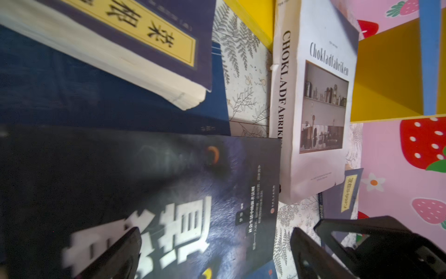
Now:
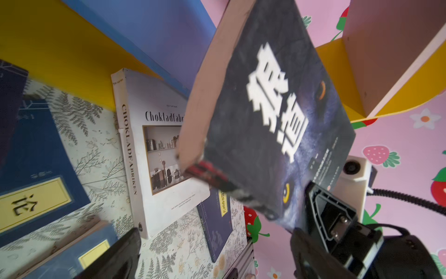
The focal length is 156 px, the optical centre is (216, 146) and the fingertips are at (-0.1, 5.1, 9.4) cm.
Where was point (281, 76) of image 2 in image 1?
out of view
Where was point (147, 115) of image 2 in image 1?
[311, 48]
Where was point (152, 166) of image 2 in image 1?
[304, 117]
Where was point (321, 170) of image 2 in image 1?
out of view
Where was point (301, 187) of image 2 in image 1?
out of view
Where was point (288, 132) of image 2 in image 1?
out of view
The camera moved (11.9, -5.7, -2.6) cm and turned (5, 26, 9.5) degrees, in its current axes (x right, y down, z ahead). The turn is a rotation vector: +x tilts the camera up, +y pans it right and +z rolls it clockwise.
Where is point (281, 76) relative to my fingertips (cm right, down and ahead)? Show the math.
Match in image 1: out of view, so can't triangulate
Depth by eye ≈ 11.6 cm
Right of the camera ≈ 4.8 cm
Down from the camera ≈ -4.9 cm
From the fingertips = (right, down, depth) - fingertips = (4.8, -4.9, 11.6) - (-0.1, 5.1, 9.4) = (4.9, -10.0, 2.2) cm
Between the fingers? no
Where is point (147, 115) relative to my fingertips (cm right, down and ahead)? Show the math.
Match in image 1: (311, 48)
Lens distortion: small
Corrected for the turn = (311, 48) rotated by (-5, -26, -9.5) degrees = (216, 70)
Disparity in x = 216 - 147 = 69 px
Pixels from centre = 216 - 216 = 0 px
Depth = (focal length × move right - pixels from centre × move ahead) / disparity = (156 × 11.9 - 0 × (-2.6)) / 69 = (1856.4 - 0) / 69 = 1856.4 / 69 = 26.9 cm
Right of the camera ≈ -12.0 cm
Down from the camera ≈ -5.0 cm
From the fingertips = (right, down, depth) - fingertips = (-12.0, -5.0, 26.9) - (-0.1, 5.1, 9.4) = (-11.9, -10.1, 17.5) cm
Between the fingers? no
